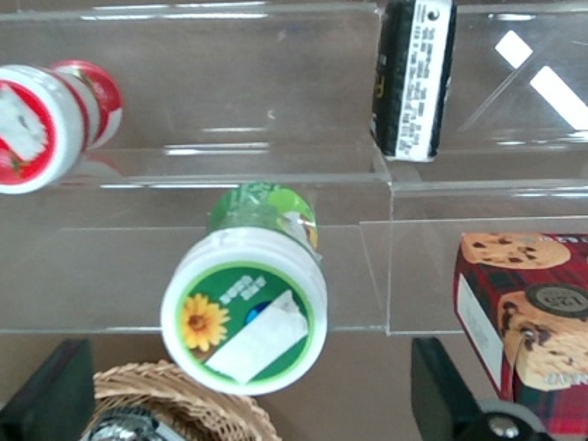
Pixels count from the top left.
The small green gum canister is located 0.02 meters from the end effector's fingertips.
